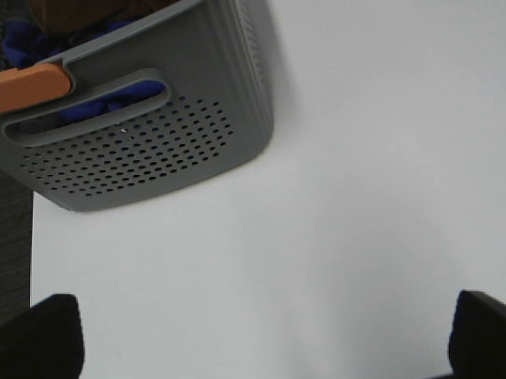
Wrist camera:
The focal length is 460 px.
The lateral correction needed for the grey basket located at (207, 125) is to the left.
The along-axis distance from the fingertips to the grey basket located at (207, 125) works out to 27.5 cm.
